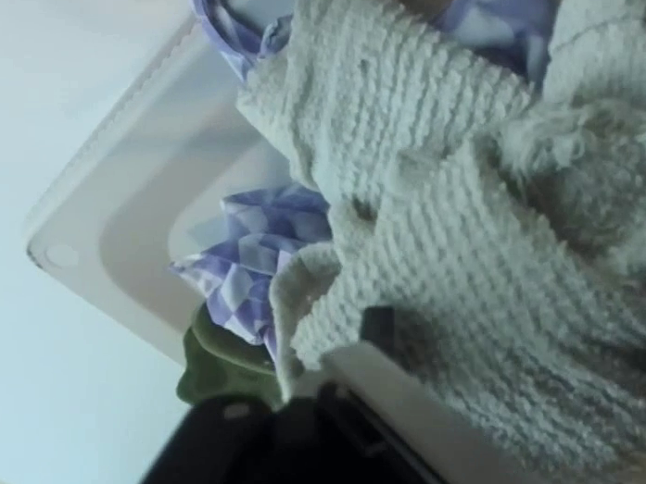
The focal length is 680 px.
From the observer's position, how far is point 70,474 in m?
0.710

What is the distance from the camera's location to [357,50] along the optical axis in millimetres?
173

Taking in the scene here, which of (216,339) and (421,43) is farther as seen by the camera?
(216,339)

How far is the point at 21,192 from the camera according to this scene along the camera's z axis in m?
0.496

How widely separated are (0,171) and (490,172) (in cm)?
43.5

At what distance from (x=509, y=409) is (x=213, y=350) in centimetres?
18.1

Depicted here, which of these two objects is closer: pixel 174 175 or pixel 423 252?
pixel 423 252

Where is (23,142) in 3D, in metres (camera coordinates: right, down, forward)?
(-0.191, -0.065, 0.470)

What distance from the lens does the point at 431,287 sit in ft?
0.451

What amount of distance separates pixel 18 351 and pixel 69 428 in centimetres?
10.2

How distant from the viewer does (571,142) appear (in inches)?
4.96

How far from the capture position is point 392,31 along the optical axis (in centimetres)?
16.8

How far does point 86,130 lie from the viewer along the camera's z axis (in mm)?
456

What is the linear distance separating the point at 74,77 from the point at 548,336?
0.381 m

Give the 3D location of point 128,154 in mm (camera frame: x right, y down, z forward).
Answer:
(-75, -34, 278)

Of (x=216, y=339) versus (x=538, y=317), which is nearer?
(x=538, y=317)

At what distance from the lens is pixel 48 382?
0.625 meters
